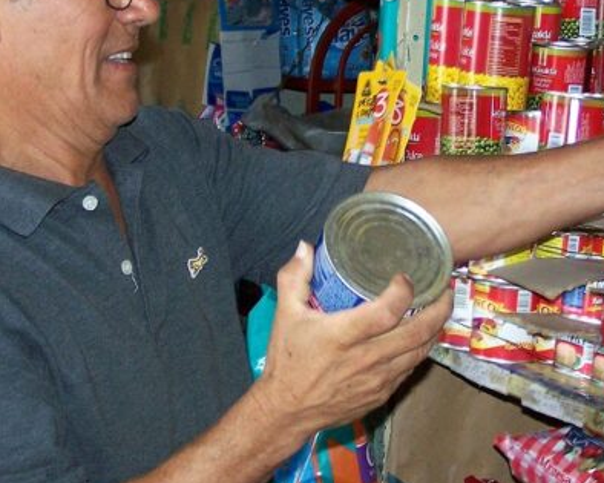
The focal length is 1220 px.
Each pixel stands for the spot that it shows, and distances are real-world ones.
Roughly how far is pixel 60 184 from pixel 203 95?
2864 millimetres

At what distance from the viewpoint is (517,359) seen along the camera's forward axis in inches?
75.9

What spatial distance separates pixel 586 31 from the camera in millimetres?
2054

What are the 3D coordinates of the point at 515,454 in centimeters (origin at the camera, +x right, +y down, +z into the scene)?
(36, 36, 205)

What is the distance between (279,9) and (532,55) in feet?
9.05

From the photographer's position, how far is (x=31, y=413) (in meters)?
1.51

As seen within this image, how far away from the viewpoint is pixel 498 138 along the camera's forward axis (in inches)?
79.4

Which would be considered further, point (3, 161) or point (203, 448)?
point (3, 161)

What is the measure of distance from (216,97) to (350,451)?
2.38 m

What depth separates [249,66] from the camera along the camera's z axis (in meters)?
4.53

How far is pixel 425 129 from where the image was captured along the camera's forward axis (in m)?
2.15

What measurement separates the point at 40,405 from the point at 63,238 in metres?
0.30

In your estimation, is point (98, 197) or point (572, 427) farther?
point (572, 427)

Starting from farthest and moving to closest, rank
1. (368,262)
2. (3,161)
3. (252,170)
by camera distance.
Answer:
(252,170)
(3,161)
(368,262)

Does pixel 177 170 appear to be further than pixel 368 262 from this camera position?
Yes

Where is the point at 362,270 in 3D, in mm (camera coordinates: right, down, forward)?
(70, 34, 1411)

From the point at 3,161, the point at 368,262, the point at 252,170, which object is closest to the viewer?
the point at 368,262

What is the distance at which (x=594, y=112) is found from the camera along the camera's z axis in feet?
6.35

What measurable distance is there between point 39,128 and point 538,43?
0.83 meters

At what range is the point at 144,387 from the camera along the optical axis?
1.75m

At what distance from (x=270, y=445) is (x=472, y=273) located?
617 mm

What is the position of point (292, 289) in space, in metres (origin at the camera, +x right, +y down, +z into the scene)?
(-0.01, 0.05, 1.40)

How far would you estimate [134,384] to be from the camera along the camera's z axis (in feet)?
5.71
